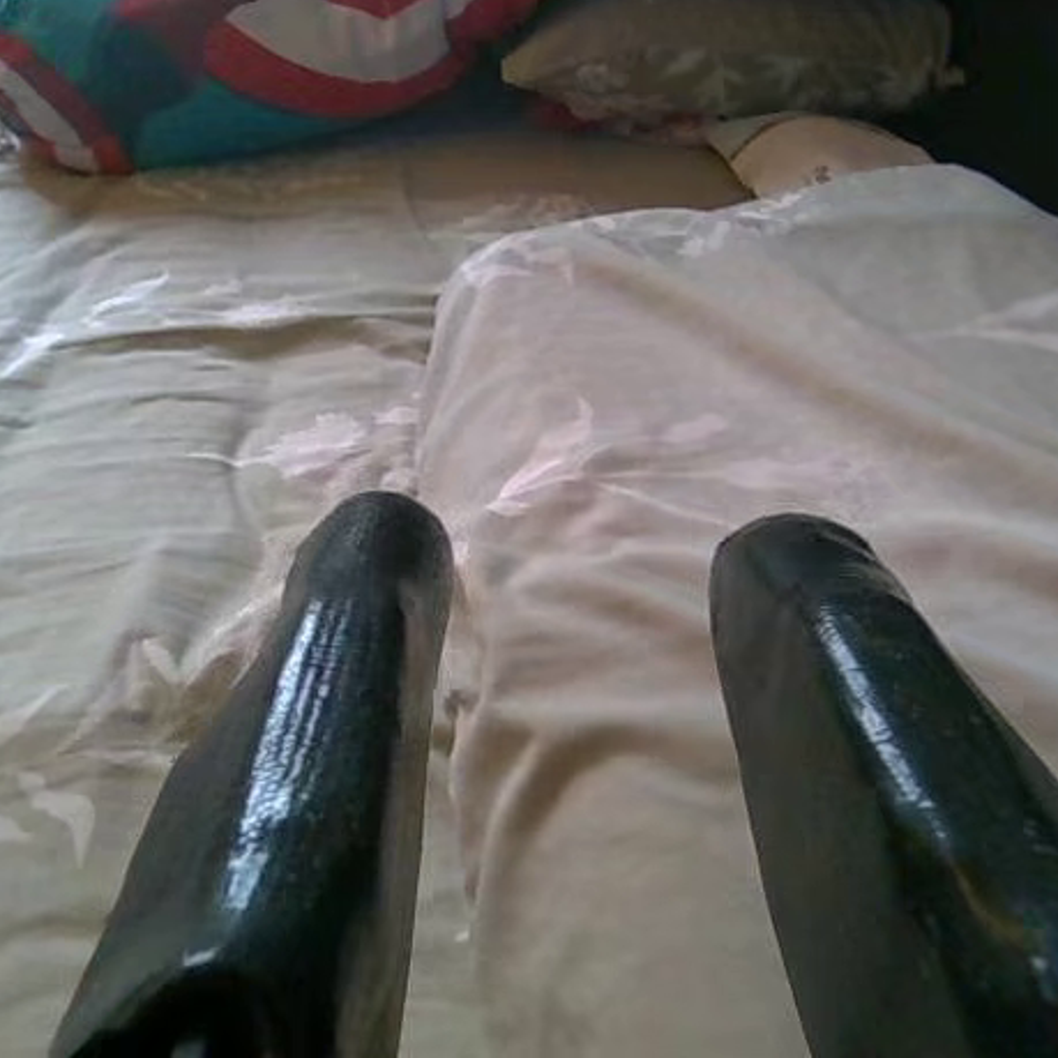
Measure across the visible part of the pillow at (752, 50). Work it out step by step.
Real size ~ 41.2 cm
Opposite edges: (512, 50), (946, 50)
Size in pixels = 946 - 512 = 434 px
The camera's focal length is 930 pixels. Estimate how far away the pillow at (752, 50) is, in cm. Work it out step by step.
Depth = focal length * real size / size in pixels = 930 * 41.2 / 434 = 88.3 cm
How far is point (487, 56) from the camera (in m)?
0.875
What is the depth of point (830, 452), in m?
0.372
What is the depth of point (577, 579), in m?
0.329
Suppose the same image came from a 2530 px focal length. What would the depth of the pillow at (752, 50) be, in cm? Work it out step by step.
Depth = focal length * real size / size in pixels = 2530 * 41.2 / 434 = 240.2 cm
